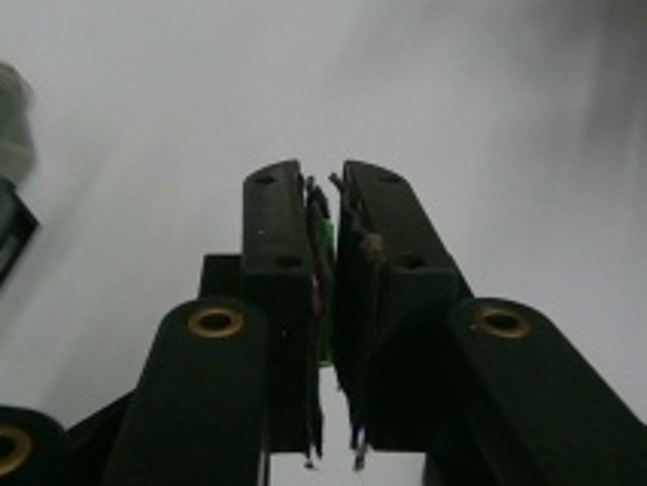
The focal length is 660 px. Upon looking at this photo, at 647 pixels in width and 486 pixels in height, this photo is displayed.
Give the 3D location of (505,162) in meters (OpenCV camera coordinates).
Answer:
(0.065, -0.029, 0.242)

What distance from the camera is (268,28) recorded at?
249 mm

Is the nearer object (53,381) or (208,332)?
(208,332)

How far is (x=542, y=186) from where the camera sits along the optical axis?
0.788 feet

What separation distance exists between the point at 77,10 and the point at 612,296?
21.3cm

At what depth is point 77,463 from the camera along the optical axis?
6.0 cm

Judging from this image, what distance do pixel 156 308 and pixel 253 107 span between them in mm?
82

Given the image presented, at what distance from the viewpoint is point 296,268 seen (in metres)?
0.08

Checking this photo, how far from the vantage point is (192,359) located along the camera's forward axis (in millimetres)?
66

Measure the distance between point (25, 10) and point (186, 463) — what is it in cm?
22.8

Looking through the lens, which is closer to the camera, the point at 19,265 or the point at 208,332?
the point at 208,332

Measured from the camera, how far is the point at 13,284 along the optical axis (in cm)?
18.5

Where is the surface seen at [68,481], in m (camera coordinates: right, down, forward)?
(-0.023, 0.021, 0.058)

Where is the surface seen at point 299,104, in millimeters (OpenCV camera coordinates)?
(-9, -50, 235)

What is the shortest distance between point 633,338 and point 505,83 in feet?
0.34

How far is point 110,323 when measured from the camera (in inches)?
7.32

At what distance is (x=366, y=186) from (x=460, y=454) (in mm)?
39

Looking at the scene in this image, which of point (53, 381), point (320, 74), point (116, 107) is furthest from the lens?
point (320, 74)

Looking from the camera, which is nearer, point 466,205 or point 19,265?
point 19,265

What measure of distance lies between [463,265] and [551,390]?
15.6 cm

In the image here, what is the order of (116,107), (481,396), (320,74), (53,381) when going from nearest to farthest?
(481,396) → (53,381) → (116,107) → (320,74)

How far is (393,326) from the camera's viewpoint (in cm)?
8.0

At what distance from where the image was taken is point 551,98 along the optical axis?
26.1 centimetres
